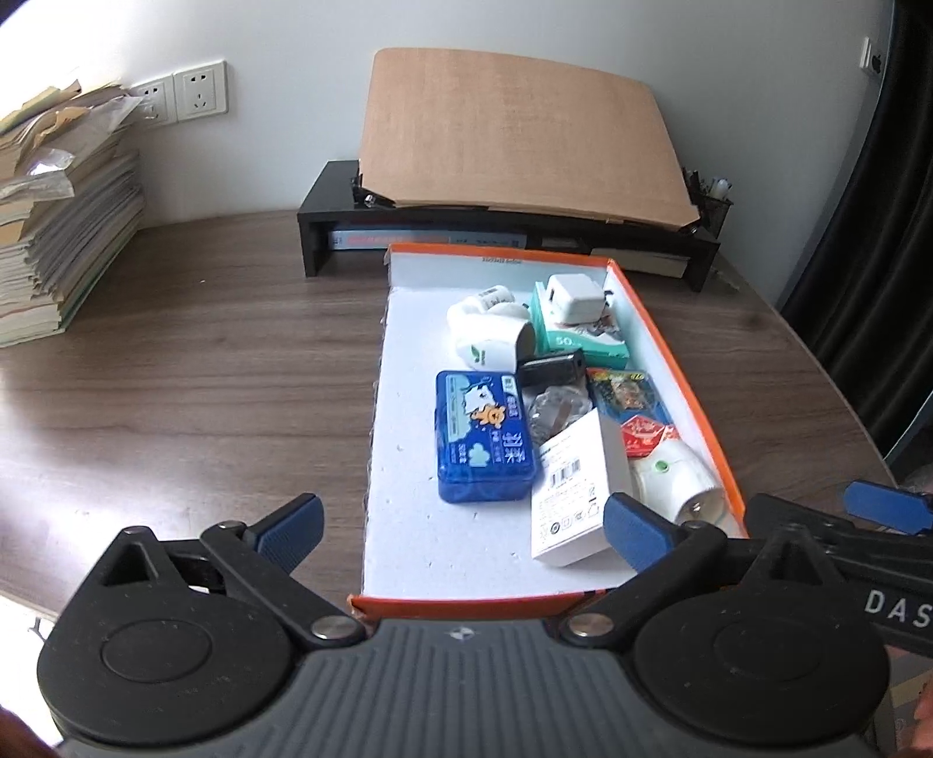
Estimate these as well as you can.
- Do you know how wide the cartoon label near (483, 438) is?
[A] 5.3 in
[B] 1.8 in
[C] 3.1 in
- [B] 1.8 in
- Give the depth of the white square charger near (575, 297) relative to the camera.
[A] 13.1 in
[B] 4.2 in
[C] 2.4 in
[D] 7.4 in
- [A] 13.1 in
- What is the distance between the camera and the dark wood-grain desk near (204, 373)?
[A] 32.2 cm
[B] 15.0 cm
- [A] 32.2 cm
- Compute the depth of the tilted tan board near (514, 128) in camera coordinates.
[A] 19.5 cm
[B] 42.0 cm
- [B] 42.0 cm
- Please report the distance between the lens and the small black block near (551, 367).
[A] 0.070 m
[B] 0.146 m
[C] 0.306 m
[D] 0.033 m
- [C] 0.306 m
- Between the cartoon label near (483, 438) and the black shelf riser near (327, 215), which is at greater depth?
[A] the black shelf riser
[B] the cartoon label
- [A] the black shelf riser
